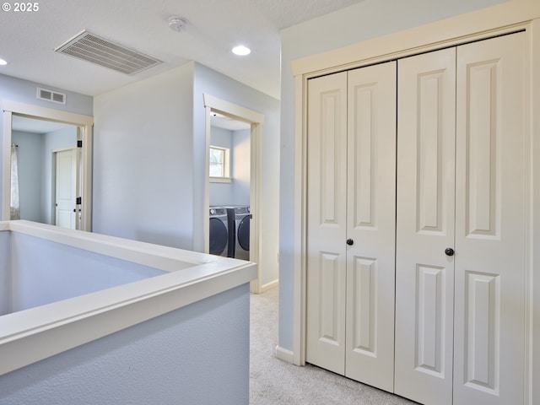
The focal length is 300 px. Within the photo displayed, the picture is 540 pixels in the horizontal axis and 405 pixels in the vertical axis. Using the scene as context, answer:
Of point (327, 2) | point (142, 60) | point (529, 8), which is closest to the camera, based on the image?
point (529, 8)

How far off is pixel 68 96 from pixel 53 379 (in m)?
3.74

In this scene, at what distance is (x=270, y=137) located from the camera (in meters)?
3.58

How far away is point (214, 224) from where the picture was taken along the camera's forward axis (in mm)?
4016

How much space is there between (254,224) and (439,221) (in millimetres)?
2114

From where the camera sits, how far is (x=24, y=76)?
306 cm

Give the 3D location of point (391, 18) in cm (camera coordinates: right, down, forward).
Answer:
(68, -103, 170)

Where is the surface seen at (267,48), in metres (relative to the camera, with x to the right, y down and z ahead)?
(-0.02, -1.21, 2.38)

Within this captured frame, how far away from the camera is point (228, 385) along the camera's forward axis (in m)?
1.09

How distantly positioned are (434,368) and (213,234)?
2.88 meters

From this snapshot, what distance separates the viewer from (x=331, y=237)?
75.6 inches

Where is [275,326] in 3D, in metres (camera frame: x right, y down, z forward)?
(0.05, 1.07, 2.61)

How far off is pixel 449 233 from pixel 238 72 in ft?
7.44

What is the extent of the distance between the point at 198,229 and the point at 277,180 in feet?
4.45

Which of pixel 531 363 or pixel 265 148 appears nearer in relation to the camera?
pixel 531 363

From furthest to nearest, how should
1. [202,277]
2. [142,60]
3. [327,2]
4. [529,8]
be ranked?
[142,60], [327,2], [529,8], [202,277]

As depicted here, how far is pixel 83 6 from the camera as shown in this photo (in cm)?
187

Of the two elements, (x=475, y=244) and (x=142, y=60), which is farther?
(x=142, y=60)

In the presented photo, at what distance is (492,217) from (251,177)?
7.78ft

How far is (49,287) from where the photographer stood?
187 cm

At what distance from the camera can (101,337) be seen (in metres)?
0.73

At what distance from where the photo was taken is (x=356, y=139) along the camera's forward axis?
1.82m

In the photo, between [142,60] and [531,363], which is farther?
[142,60]
